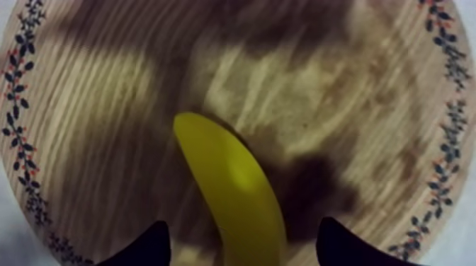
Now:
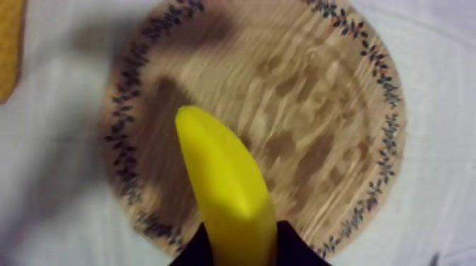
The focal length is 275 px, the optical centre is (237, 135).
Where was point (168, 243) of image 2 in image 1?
out of view
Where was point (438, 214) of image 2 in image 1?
out of view
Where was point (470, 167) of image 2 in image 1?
out of view
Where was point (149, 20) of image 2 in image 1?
out of view
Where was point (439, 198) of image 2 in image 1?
out of view
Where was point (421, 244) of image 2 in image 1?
out of view
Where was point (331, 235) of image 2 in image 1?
out of view
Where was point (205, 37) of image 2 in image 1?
out of view
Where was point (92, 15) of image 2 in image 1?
out of view
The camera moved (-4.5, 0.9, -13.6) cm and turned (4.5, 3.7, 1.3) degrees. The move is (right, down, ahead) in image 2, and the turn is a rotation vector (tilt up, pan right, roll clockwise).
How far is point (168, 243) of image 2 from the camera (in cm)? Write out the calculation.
Same point in image 1: out of view, so can't triangulate
Depth by eye ≈ 30.4 cm
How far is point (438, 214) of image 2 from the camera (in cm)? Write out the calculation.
Same point in image 1: out of view, so can't triangulate
Depth by eye ≈ 33.2 cm
